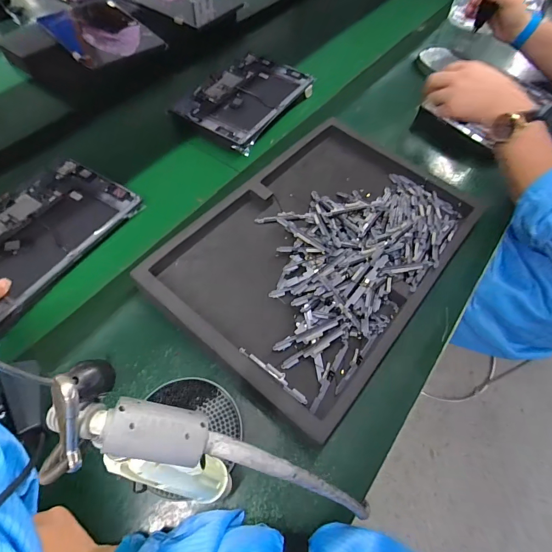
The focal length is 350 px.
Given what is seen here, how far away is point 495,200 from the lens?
51.2cm

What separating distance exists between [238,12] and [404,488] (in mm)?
1372

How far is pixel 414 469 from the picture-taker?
103.5 cm

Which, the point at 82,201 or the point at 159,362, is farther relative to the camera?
the point at 82,201

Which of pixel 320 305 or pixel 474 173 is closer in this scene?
pixel 320 305

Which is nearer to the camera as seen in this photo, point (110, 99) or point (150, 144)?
point (110, 99)

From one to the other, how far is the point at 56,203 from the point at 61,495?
1.289 ft

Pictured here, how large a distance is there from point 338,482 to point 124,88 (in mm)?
799

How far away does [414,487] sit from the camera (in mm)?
1019

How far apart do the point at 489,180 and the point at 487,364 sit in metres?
0.862

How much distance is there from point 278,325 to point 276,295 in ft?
0.129

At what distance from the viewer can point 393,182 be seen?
0.564m

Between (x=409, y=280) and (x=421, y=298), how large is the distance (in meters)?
0.027

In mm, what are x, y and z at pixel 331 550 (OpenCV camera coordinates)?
(43, 215, 275)

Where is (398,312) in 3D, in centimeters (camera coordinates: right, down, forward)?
(15.1, 4.5, 43.2)

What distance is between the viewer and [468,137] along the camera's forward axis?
616mm

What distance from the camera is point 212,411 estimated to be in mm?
385

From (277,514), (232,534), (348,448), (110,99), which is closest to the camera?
(232,534)

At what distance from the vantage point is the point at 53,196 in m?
0.529

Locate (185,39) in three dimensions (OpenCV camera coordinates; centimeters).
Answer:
(-20.4, -53.5, 79.3)

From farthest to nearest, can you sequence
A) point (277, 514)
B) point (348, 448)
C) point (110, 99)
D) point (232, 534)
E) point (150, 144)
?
point (150, 144) > point (110, 99) > point (348, 448) > point (277, 514) > point (232, 534)

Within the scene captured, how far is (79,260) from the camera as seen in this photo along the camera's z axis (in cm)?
47.8

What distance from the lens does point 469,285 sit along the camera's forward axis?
50.6 cm
